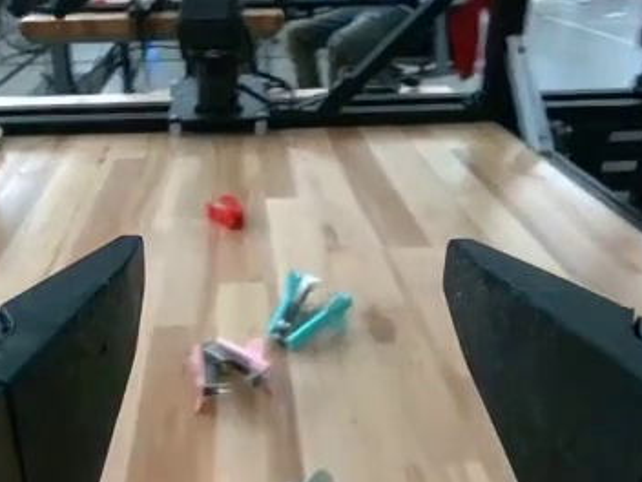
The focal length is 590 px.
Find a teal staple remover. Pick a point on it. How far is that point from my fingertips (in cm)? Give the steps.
Where the fingertips would meet: at (299, 278), depth ≈ 11.0 cm
Teal staple remover: at (300, 322), depth ≈ 39.3 cm
Forward = object depth - fingertip depth = 39.3 - 11.0 = 28.3 cm
Right of the fingertips ≈ 2.6 cm
Down from the fingertips ≈ 7.9 cm
Total distance = √(forward² + right² + down²) = √(28.3² + 2.6² + 7.9²) = 29.5 cm
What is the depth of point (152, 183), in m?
0.612
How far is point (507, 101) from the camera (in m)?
0.751
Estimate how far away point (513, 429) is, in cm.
8.6
